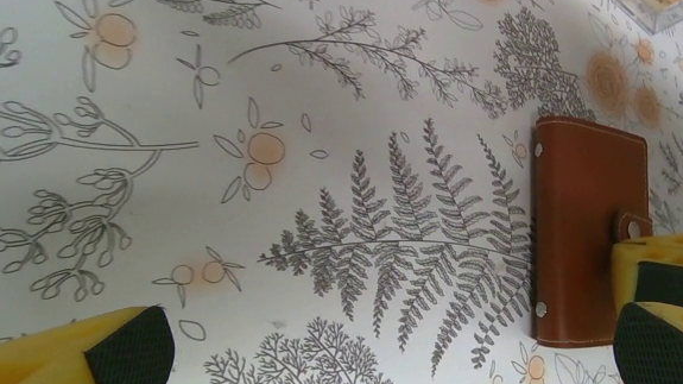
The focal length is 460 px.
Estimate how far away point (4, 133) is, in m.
0.122
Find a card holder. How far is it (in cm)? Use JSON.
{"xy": [592, 203], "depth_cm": 21.7}
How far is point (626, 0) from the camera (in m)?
0.296
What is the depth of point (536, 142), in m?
0.230
